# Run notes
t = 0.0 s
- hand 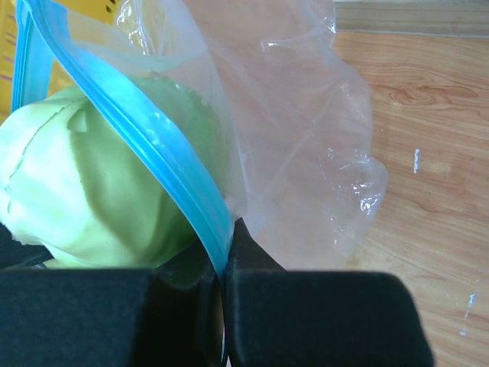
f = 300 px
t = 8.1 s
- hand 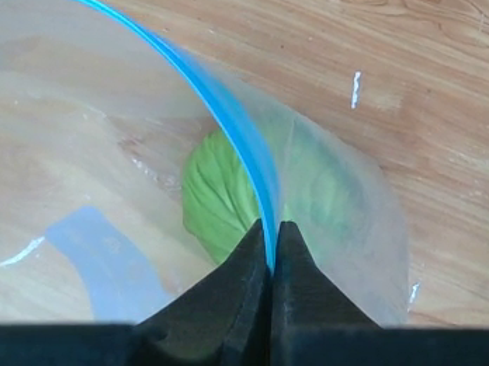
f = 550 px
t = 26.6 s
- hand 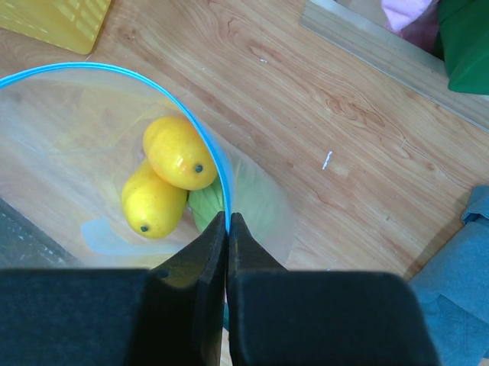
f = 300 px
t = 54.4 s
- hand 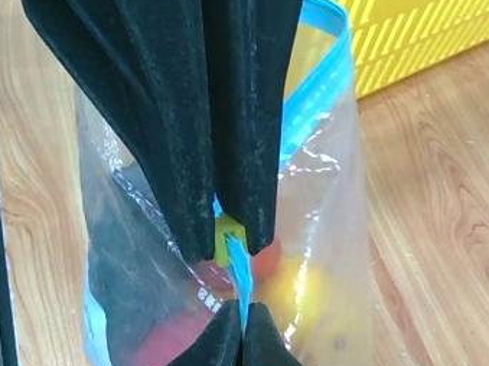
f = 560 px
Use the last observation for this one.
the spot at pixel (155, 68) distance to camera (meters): 0.10
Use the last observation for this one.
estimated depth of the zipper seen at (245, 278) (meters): 0.13
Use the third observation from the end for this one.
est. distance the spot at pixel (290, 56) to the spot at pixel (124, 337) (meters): 0.35
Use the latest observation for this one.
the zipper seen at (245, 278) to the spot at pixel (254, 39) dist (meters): 0.05
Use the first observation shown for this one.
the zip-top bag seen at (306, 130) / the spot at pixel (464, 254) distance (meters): 0.20
